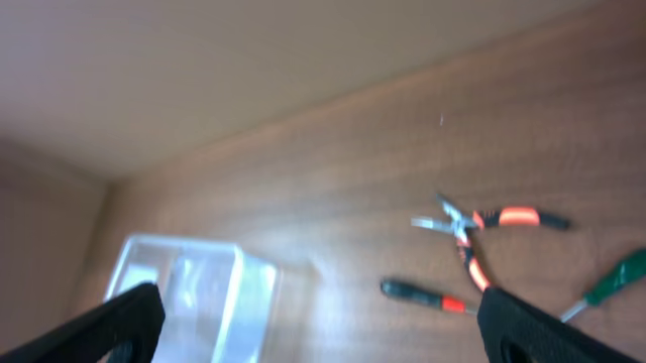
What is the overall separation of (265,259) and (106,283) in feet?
1.62

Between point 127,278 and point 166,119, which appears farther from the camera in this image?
point 166,119

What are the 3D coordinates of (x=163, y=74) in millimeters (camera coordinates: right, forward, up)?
(-267, 553, 180)

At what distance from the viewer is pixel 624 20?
0.39 m

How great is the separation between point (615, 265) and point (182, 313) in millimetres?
634

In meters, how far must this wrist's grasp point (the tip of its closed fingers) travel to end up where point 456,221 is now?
0.35

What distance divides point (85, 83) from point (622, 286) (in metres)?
0.80

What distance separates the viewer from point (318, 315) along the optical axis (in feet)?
1.50

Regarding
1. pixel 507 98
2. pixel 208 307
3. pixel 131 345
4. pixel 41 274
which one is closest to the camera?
pixel 131 345

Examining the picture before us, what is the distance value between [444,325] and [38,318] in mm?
955

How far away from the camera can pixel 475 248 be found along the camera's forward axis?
0.38 m

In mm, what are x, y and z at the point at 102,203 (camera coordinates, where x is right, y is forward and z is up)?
(-633, 945, -67)

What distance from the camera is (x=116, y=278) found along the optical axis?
58.3cm

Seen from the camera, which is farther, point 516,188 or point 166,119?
point 166,119

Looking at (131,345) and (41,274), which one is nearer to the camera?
(131,345)

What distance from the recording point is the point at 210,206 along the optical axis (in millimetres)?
676

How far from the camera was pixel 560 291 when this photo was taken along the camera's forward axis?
327mm

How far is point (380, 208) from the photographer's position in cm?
47.0

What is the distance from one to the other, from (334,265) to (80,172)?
83.2 cm

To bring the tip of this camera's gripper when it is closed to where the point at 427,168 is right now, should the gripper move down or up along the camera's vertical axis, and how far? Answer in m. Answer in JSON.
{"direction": "up", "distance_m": 0.051}

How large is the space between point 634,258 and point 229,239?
55.6cm

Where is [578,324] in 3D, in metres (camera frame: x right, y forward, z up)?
(0.248, 0.311, -0.138)

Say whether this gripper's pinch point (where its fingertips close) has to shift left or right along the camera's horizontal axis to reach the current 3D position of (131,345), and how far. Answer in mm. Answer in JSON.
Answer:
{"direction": "left", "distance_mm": 47}

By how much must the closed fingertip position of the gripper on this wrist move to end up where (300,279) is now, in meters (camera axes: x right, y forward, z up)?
(-0.030, 0.399, -0.116)

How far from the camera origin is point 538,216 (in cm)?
35.2

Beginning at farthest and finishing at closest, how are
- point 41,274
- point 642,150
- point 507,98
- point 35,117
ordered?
point 41,274 → point 35,117 → point 507,98 → point 642,150

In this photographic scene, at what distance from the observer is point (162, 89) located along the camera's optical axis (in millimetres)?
588
